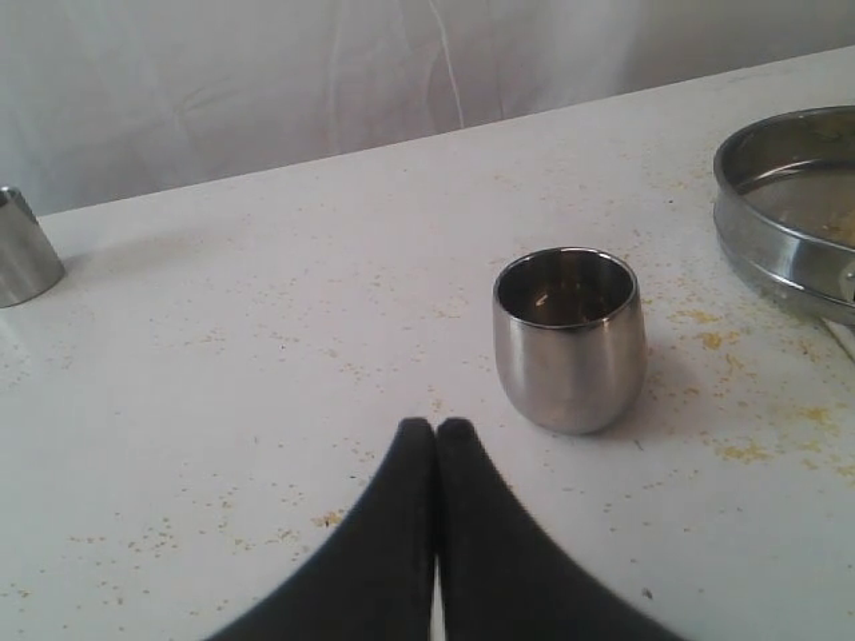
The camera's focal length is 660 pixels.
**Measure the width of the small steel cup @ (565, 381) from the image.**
6.8cm.

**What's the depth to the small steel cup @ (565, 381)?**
29.5cm.

